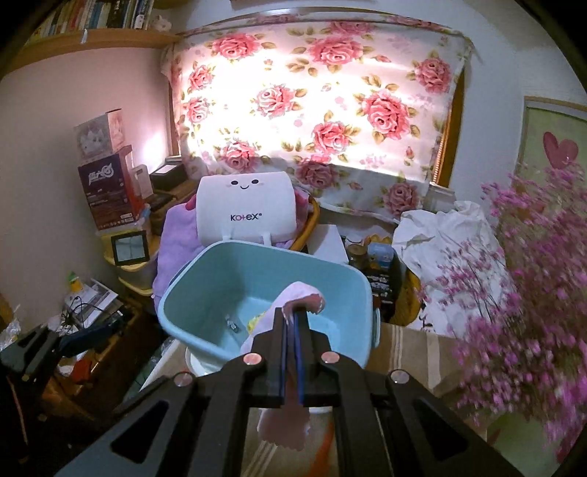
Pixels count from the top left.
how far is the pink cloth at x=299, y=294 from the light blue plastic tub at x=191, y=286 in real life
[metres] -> 0.336 meters.
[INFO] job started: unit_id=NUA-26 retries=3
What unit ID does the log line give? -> NUA-26
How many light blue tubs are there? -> One tub
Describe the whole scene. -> A light blue tub sits on a striped cloth in a cluttered room, with a pink cloth held by the dark gripper in front of it. Behind it are a white cushion-like item with a smiley face, a window covered by rose-patterned fabric, and various boxes on the left. Purple-pink flowers fill the right side.
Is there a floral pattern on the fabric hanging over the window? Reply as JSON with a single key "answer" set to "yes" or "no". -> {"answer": "yes"}
